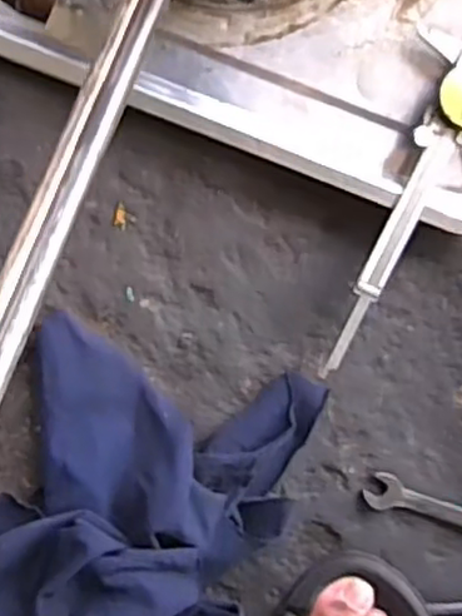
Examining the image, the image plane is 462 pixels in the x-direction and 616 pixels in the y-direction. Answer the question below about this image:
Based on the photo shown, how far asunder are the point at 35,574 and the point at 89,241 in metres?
0.23

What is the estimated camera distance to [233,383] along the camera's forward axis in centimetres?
56.7

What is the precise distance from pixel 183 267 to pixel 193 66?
132 millimetres

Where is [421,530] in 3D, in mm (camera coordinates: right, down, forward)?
(131, 156, 597)

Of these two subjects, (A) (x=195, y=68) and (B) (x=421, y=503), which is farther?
(B) (x=421, y=503)

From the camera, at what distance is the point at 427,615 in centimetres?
58.6

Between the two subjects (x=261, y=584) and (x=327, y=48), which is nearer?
(x=327, y=48)

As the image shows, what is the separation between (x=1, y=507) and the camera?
21.86 inches

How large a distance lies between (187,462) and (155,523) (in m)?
0.04

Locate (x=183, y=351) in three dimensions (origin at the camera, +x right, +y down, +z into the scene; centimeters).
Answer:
(-3.4, 3.0, 56.2)

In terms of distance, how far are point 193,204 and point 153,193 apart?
0.092 ft

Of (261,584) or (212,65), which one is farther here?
(261,584)

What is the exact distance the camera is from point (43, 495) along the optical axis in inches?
22.04

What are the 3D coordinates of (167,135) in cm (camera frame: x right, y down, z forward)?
(-4.3, -11.4, 52.8)

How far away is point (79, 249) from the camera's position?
54.1 cm

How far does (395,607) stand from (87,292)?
11.96 inches

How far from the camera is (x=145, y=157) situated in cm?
53.1

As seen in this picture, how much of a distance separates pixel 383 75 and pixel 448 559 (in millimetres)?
337

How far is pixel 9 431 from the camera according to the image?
56.1 centimetres

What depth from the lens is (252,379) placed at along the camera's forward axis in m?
0.57

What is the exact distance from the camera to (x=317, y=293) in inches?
22.07
